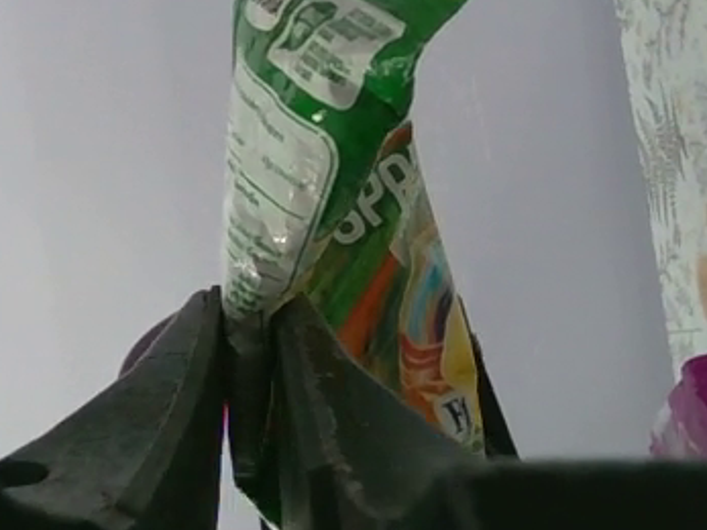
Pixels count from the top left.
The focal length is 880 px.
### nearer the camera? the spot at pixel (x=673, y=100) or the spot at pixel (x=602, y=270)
the spot at pixel (x=673, y=100)

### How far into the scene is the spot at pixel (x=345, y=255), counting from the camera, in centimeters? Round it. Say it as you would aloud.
sixteen centimetres

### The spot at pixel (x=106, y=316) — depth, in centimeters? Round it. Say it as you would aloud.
eighty centimetres

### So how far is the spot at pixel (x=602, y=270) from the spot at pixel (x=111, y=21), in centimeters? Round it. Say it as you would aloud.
forty-nine centimetres

